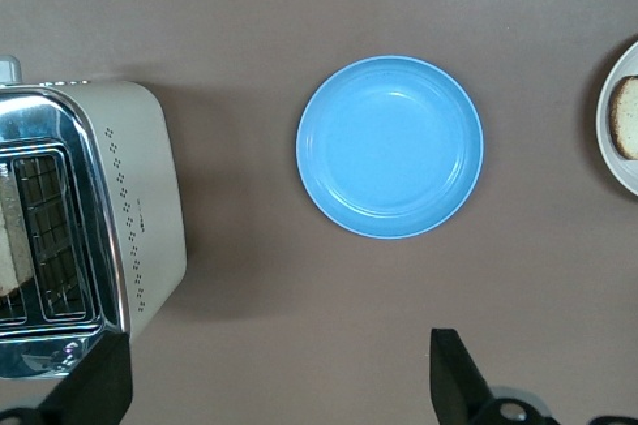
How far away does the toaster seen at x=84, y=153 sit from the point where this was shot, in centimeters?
39.7cm
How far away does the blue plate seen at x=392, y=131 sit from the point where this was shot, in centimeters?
55.3cm
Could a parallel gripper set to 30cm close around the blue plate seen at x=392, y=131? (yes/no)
yes
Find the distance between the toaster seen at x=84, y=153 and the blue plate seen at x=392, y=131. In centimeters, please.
30.9cm
